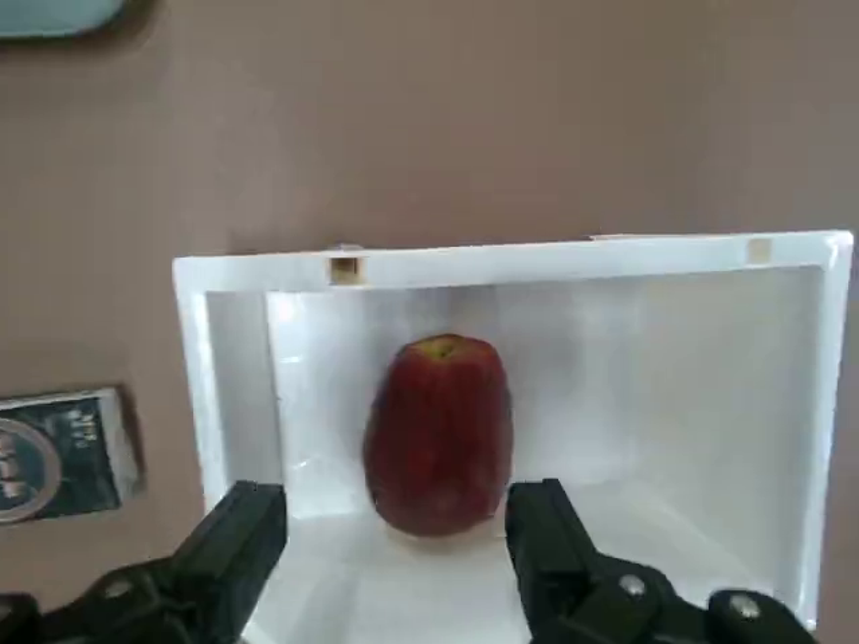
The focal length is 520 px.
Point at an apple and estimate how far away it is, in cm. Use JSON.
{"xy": [439, 438], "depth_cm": 20.7}
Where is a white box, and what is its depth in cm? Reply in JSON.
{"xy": [214, 388], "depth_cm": 19.5}
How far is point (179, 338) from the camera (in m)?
0.25
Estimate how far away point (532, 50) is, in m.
0.25
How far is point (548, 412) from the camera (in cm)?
28.3
